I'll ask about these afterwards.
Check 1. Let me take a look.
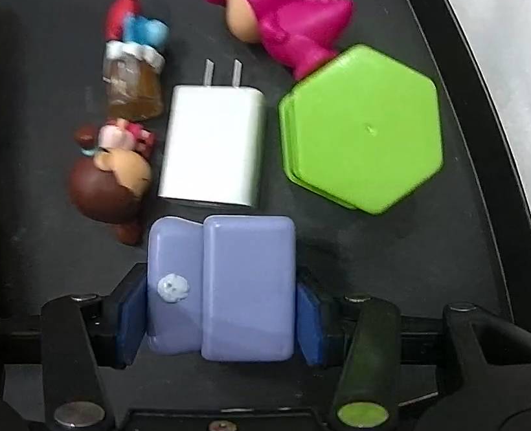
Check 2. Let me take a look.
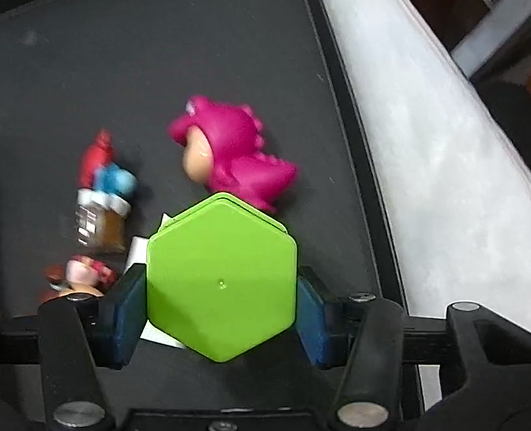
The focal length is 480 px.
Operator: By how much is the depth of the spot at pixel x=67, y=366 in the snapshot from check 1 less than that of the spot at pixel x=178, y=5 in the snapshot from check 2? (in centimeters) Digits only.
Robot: 19.1
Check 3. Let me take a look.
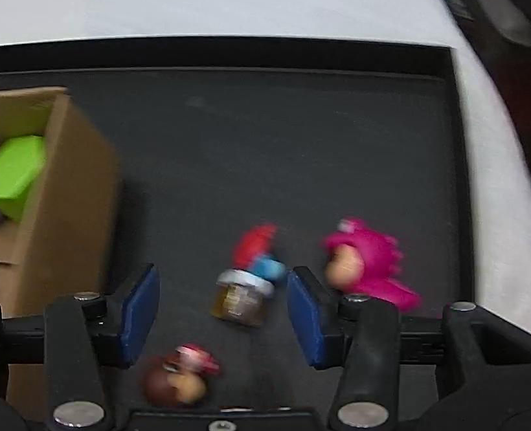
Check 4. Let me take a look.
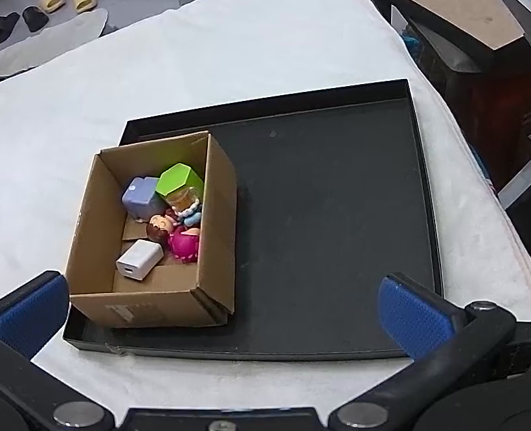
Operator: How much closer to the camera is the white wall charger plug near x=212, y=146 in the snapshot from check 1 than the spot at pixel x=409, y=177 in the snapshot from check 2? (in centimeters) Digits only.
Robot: 3.9
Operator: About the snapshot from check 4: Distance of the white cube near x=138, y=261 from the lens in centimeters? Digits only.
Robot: 48.5
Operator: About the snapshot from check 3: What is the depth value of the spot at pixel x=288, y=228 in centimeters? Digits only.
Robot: 28.6
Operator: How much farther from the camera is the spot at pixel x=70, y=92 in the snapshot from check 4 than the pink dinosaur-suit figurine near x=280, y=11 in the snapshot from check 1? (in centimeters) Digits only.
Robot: 60.1
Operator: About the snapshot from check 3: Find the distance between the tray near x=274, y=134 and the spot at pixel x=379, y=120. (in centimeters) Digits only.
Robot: 6.9
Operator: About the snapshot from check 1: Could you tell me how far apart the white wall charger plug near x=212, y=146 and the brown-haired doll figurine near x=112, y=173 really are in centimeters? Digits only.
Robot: 3.9
